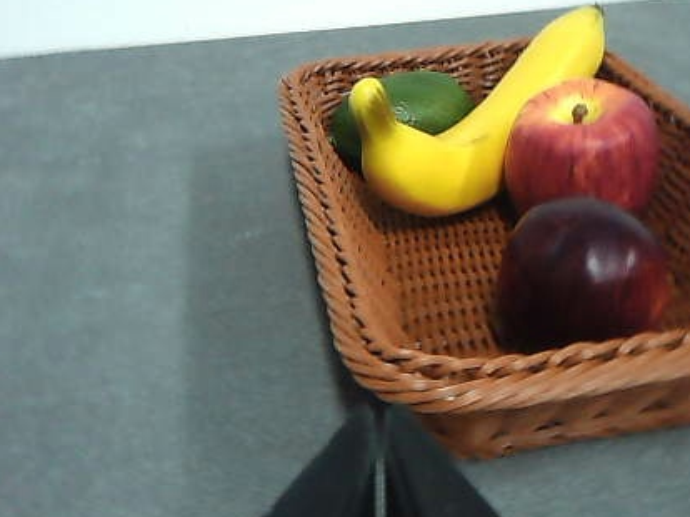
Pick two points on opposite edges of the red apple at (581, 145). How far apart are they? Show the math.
Physical span ≈ 6.6 cm
Edges: (509, 145), (660, 145)
Apparent span = 660 - 509 = 151 px
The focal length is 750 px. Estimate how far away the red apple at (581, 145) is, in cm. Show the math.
Distance = focal length · physical span / apparent span = 750 · 6.6 / 151 = 32.8 cm
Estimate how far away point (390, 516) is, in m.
0.112
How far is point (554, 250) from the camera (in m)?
0.268
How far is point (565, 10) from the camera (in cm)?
73.6
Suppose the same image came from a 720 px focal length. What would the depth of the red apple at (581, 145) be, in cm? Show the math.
Distance = focal length · physical span / apparent span = 720 · 6.6 / 151 = 31.5 cm
